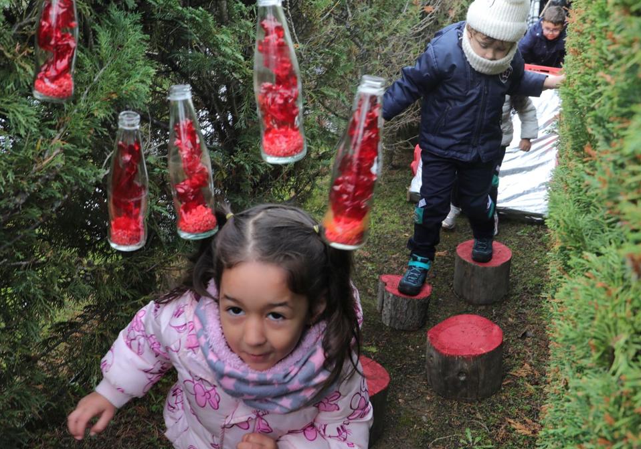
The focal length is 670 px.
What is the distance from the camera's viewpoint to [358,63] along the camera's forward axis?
5.16 meters

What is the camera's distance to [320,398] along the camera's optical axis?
6.72 ft

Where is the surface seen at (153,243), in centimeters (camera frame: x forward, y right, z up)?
(302, -76, -9)

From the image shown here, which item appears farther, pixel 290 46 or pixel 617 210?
pixel 290 46

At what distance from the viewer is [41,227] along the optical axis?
2.47m

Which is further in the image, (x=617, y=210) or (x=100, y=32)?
(x=100, y=32)

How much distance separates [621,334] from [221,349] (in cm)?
123

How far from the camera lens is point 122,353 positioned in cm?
220

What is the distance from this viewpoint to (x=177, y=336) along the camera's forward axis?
2.10 metres

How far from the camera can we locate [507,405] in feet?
12.5

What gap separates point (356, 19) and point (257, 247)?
9.98 feet

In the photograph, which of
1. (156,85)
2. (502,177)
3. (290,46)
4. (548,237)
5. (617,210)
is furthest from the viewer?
(502,177)

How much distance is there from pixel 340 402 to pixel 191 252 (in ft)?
4.00

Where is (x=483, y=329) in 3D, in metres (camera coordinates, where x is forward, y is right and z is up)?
(3.87, 0.94, -0.60)

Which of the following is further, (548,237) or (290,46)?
(548,237)

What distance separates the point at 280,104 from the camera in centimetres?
188

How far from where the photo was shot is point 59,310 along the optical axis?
2549 mm

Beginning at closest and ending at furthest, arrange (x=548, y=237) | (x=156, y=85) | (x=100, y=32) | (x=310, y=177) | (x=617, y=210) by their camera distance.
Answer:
(x=617, y=210) → (x=100, y=32) → (x=156, y=85) → (x=310, y=177) → (x=548, y=237)

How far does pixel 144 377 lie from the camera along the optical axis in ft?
7.21

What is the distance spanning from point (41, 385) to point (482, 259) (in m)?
3.17

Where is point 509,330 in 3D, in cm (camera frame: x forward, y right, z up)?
(456, 128, -72)

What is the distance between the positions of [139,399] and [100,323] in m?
0.85

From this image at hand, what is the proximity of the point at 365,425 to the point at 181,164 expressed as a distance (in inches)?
39.6
